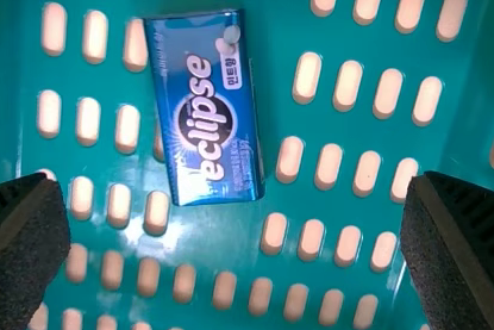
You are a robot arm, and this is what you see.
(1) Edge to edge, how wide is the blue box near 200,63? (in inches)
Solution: Approx. 1.4 in
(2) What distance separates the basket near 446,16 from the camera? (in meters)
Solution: Approx. 0.193 m
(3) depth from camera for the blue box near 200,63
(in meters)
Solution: Approx. 0.174 m
